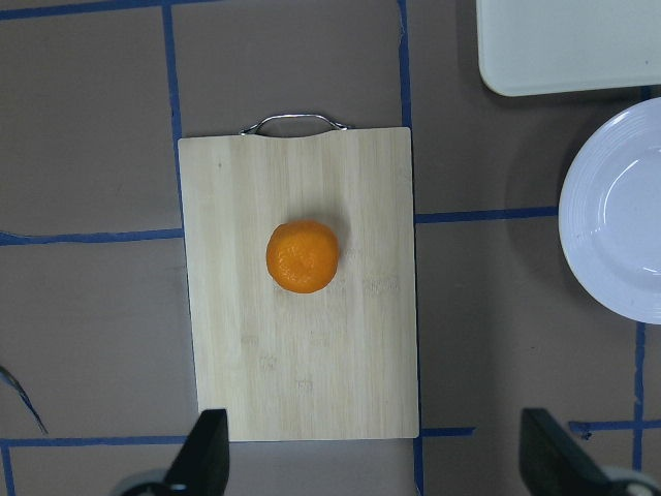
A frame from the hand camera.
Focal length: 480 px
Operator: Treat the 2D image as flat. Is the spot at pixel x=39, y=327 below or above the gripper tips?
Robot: above
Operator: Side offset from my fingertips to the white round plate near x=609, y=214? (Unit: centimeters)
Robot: right 27.0 centimeters
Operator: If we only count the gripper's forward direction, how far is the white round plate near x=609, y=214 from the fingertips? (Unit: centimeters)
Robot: 33.4 centimeters
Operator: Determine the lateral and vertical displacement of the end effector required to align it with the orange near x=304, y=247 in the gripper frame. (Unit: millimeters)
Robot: left 39 millimeters / up 30 millimeters
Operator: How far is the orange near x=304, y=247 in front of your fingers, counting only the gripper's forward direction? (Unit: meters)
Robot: 0.282 meters
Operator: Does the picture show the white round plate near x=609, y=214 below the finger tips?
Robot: no
